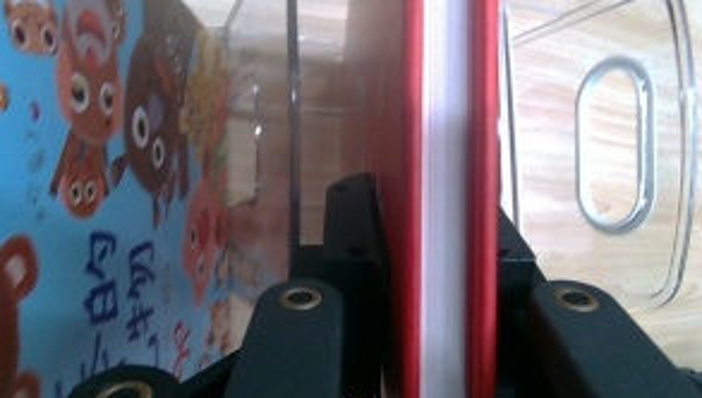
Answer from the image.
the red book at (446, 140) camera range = 71 mm
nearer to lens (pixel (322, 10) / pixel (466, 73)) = pixel (466, 73)
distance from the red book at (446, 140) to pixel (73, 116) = 90 mm
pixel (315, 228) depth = 301 mm
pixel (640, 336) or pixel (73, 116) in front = pixel (640, 336)
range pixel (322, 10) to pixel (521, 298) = 265 mm
